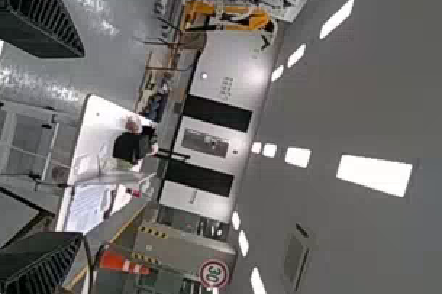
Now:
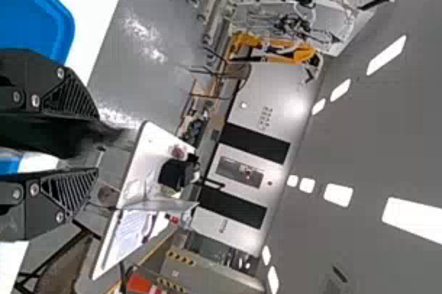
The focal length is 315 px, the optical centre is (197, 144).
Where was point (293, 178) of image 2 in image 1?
[257, 145]
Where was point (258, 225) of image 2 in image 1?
[227, 193]
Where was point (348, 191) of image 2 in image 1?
[306, 153]
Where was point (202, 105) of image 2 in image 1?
[160, 77]
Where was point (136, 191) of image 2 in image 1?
[88, 167]
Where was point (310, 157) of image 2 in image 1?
[272, 123]
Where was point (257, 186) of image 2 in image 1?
[223, 155]
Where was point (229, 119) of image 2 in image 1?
[191, 91]
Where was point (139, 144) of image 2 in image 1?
[85, 118]
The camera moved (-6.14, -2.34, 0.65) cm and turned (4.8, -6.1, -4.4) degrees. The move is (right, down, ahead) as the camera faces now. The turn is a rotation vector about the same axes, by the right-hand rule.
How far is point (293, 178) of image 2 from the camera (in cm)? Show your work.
Match in image 1: (257, 145)
Lens distortion: small
Without the rotation = (257, 145) rotated by (-4.8, 6.1, 4.4) degrees = (292, 178)
Disparity in x = 292 - 293 = -1 px, too small to triangulate
Depth ≈ 865.9 cm
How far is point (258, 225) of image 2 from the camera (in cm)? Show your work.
Match in image 1: (227, 193)
Lens distortion: small
Without the rotation = (227, 193) rotated by (-4.8, 6.1, 4.4) degrees = (257, 225)
Disparity in x = 257 - 258 = -1 px, too small to triangulate
Depth ≈ 924.0 cm
